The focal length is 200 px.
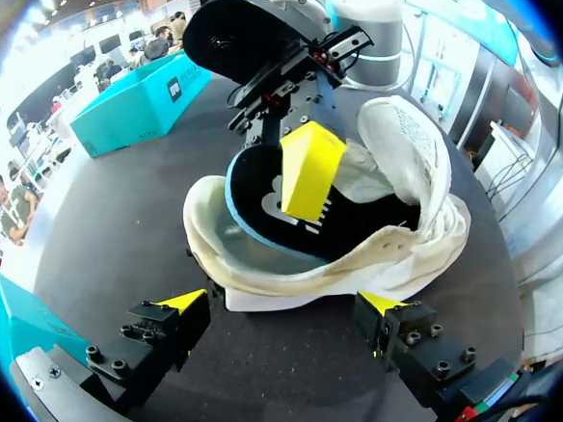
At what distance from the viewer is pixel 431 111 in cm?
195.2

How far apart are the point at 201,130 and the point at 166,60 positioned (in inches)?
17.72

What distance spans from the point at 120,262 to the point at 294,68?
29.2 centimetres

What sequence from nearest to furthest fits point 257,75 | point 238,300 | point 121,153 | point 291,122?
point 291,122 < point 257,75 < point 238,300 < point 121,153

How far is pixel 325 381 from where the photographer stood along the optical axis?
13.4 cm

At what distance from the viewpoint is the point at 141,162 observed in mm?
323

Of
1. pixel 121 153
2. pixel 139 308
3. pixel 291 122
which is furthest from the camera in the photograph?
pixel 121 153

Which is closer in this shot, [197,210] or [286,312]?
[197,210]

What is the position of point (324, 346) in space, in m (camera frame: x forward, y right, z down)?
(0.154, 0.039, 0.124)

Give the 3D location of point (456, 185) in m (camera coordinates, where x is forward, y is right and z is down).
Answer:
(0.256, 0.304, -0.047)

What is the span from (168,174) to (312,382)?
0.34 metres

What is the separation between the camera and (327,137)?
8.2cm

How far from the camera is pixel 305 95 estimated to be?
0.09 m

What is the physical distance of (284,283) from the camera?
113 mm

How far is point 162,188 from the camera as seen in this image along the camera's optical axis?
0.28 m

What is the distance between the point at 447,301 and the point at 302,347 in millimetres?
175

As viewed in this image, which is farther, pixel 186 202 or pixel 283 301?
pixel 283 301

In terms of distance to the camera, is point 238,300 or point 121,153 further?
point 121,153

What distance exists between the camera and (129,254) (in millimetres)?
213

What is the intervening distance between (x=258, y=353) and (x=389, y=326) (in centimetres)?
13.9

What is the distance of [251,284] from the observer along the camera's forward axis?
0.12m

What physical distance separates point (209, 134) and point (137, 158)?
0.543 ft

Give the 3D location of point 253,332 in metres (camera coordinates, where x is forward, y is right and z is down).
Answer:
(0.165, -0.027, 0.113)
